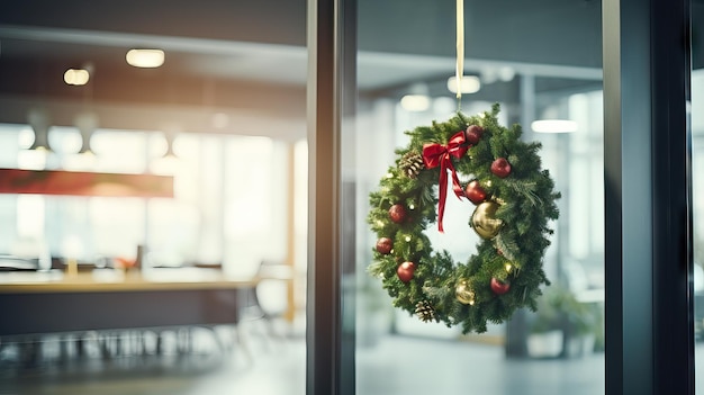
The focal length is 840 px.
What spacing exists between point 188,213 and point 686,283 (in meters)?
2.13

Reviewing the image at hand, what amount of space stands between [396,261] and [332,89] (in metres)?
0.91

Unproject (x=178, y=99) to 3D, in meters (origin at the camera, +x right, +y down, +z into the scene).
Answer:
(-0.72, -0.41, 3.51)

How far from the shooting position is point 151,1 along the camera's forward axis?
356 centimetres

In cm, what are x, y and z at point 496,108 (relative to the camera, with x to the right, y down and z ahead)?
(37, -23, 219)

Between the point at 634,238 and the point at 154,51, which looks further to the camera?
the point at 154,51

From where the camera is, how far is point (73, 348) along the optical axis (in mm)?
3400

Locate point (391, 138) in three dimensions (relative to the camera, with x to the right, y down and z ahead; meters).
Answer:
(0.14, -0.21, 3.06)

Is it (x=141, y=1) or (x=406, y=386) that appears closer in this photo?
(x=406, y=386)

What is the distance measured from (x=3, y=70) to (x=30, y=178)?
1.50ft

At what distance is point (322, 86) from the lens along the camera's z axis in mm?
3062

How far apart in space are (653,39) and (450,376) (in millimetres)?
1437

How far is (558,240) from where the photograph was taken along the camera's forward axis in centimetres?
224

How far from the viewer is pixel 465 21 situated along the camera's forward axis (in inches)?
109

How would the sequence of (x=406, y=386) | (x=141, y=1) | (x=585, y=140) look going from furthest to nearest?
(x=141, y=1), (x=406, y=386), (x=585, y=140)

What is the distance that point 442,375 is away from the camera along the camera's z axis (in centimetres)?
290

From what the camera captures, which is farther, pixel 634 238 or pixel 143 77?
pixel 143 77

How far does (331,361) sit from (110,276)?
106cm

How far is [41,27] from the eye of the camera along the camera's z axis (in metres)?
3.43

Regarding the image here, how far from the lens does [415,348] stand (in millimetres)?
2992

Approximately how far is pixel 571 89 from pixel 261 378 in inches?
74.7

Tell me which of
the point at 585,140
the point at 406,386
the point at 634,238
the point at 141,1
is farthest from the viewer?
the point at 141,1

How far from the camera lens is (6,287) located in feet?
10.8
